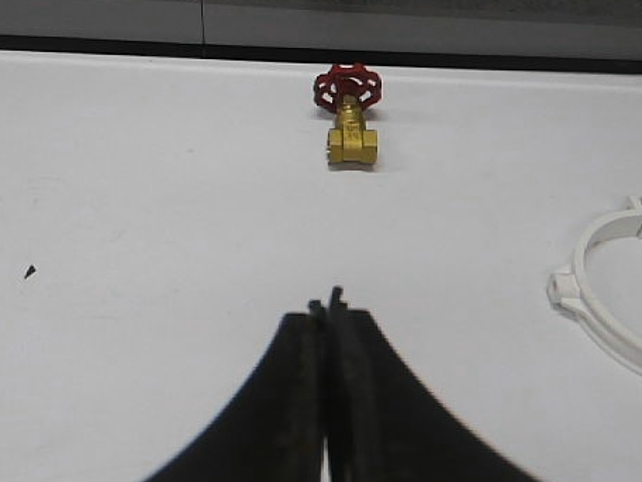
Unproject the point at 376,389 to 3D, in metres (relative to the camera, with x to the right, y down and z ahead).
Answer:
(0.007, 0.020, 0.094)

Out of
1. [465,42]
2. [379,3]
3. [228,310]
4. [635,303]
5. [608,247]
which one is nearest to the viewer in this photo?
[228,310]

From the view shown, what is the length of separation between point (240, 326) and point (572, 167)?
0.918 ft

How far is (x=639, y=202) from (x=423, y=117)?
6.62 inches

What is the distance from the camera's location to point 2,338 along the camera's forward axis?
0.380 meters

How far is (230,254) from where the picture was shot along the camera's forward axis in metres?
0.432

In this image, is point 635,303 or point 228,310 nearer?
point 228,310

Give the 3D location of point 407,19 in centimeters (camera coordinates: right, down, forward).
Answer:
(7.1, -18.2, 55.8)

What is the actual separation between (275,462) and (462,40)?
21.78 inches

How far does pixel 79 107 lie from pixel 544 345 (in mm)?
367

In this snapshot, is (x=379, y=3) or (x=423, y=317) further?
(x=379, y=3)

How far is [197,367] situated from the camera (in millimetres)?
377

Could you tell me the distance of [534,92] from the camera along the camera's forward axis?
574 millimetres

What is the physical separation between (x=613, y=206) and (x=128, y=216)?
333 millimetres

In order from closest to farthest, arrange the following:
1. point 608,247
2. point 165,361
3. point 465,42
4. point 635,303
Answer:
point 165,361, point 635,303, point 608,247, point 465,42

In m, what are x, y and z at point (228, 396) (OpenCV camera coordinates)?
(-0.048, 0.081, 0.367)

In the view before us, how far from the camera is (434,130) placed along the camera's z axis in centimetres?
53.0

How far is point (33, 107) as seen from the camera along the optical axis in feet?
1.685

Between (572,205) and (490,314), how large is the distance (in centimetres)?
12.3

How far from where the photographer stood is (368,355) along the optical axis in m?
0.106

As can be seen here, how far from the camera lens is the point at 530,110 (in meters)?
0.556

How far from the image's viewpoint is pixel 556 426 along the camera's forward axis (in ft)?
1.214

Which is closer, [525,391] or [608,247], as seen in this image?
[525,391]
